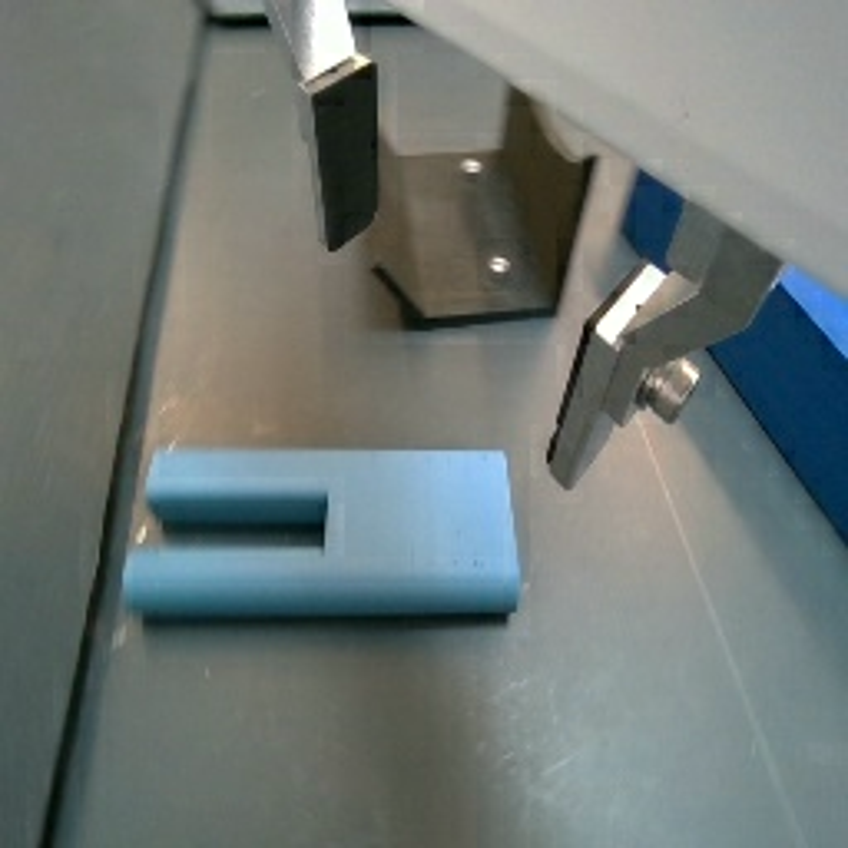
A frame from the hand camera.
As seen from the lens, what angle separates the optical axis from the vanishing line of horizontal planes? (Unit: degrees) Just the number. 52
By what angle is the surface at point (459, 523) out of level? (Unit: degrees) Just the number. 1
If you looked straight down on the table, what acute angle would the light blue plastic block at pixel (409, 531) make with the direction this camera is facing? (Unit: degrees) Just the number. 84
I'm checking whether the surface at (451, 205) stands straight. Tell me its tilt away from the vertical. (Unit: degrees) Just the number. 90
